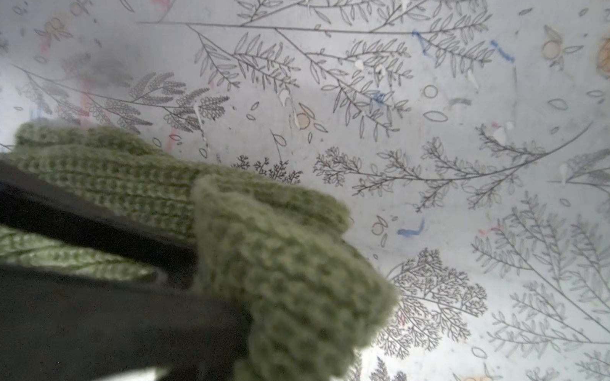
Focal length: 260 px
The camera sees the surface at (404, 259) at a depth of 14.1 cm.
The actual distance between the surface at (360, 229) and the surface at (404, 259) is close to 2.8 cm.
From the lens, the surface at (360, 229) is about 13.8 cm away.
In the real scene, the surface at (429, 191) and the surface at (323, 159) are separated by 5.6 cm, point to point.
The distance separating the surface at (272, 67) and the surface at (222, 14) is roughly 3.3 cm.
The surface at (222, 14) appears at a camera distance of 12.0 cm.
